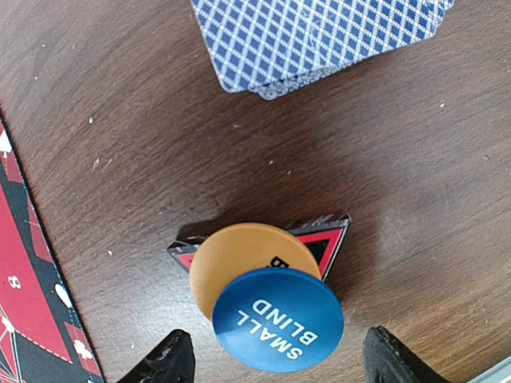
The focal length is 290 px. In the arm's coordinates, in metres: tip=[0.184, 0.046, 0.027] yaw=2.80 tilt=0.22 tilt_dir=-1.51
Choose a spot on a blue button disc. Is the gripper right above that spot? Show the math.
Blue button disc: pixel (278, 320)
Going straight down, the gripper lands at: (278, 345)
Error right in the picture ≈ 0.000 m
Error up in the picture ≈ 0.012 m
Picture right, in the arm's axes = (cos(yaw), sin(yaw)) = (cos(2.80), sin(2.80)) = (-0.942, 0.335)
Picture up, in the arm's axes = (-sin(yaw), cos(yaw)) = (-0.335, -0.942)
Move = error right × picture right + error up × picture up = 0.000 × (-0.942, 0.335) + 0.012 × (-0.335, -0.942) = (-0.004, -0.011) m
Target = tip + move = (0.184, 0.046) + (-0.004, -0.011) = (0.180, 0.035) m
Distance to move = √((-0.004)² + (-0.011)²) = 0.012 m
Lined up (within 0.02 m)? 0.012 < 0.02, so yes
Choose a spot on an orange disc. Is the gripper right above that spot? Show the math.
Orange disc: pixel (239, 249)
Going straight down, the gripper lands at: (278, 345)
Error right in the picture ≈ -0.014 m
Error up in the picture ≈ 0.035 m
Picture right, in the arm's axes = (cos(yaw), sin(yaw)) = (cos(2.80), sin(2.80)) = (-0.942, 0.335)
Picture up, in the arm's axes = (-sin(yaw), cos(yaw)) = (-0.335, -0.942)
Move = error right × picture right + error up × picture up = -0.014 × (-0.942, 0.335) + 0.035 × (-0.335, -0.942) = (0.001, -0.038) m
Target = tip + move = (0.184, 0.046) + (0.001, -0.038) = (0.185, 0.008) m
Distance to move = √(0.001² + (-0.038)²) = 0.038 m
Lined up (within 0.02 m)? 0.038 ≥ 0.02, so no
